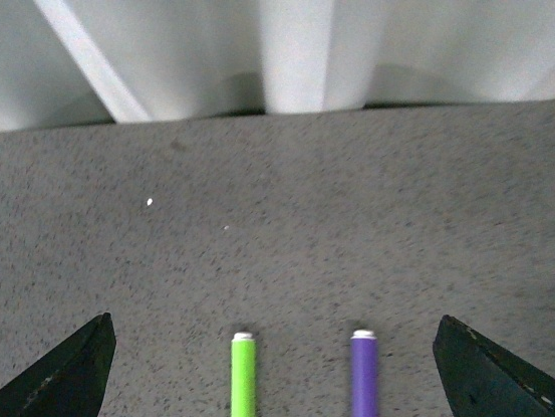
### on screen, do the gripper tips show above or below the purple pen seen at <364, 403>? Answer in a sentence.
In the image, the gripper tips are above the purple pen seen at <364, 403>.

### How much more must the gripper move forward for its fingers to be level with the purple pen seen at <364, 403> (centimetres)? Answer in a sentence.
In the pointing direction, the distance still to close between the jaws and the purple pen seen at <364, 403> is 8.7 centimetres.

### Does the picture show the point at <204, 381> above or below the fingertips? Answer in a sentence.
In the picture, the point at <204, 381> is below the fingertips.

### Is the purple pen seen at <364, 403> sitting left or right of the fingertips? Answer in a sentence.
The side of the gripper that the purple pen seen at <364, 403> is on is the right.

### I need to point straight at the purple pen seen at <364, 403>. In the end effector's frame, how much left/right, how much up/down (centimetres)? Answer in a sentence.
To center the purple pen seen at <364, 403> on the tool axis, the gripper moves 7.2 centimetres to the right and 13.7 centimetres down.

